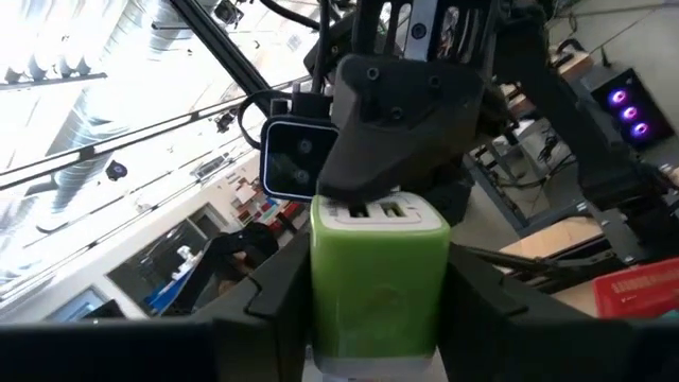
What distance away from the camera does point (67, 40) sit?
2771mm

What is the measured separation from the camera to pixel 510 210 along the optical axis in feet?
6.555

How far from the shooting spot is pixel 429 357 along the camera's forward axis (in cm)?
8.6

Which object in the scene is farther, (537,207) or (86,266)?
(86,266)

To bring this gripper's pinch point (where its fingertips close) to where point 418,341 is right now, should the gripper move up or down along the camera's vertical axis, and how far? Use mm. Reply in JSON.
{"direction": "down", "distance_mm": 19}

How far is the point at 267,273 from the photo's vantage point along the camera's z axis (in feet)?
0.250

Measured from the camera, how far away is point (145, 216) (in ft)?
13.688

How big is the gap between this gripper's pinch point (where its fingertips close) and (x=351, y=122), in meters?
0.042

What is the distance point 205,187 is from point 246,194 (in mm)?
554

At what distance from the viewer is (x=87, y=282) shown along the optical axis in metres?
3.751

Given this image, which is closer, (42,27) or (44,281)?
(42,27)

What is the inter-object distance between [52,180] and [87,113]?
81.4cm

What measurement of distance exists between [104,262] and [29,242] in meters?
0.699

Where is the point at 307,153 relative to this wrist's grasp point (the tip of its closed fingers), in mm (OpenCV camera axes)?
(-28, -39, 86)

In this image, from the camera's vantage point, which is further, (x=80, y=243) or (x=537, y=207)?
(x=80, y=243)

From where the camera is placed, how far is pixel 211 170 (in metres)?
4.656

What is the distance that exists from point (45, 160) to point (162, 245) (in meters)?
1.516

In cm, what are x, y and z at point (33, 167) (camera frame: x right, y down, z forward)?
(-278.4, -20.7, 312.1)

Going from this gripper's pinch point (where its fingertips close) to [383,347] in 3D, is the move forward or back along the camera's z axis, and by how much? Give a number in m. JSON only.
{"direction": "back", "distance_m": 0.023}

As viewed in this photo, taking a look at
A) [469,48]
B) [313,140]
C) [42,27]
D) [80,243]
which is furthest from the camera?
[80,243]

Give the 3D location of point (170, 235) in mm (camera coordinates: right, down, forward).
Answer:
(-2081, 561, 4263)

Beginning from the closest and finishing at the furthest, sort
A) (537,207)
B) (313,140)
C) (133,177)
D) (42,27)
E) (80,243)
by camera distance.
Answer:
(313,140), (537,207), (42,27), (80,243), (133,177)

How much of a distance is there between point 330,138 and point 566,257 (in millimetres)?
615

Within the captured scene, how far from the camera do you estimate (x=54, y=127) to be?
3104 millimetres

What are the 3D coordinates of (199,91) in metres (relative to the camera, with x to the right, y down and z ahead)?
(-1.795, -1.277, 4.472)

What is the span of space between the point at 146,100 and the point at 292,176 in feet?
14.138

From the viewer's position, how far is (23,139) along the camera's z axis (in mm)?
2925
